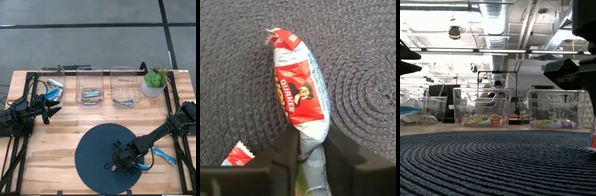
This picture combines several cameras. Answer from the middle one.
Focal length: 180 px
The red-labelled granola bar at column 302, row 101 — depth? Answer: That's 85 mm.
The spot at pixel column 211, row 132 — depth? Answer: That's 106 mm.
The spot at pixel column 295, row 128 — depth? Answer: That's 92 mm.
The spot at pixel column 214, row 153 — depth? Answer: That's 106 mm.
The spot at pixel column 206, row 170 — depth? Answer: That's 35 mm.
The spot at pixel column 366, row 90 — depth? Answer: That's 115 mm.
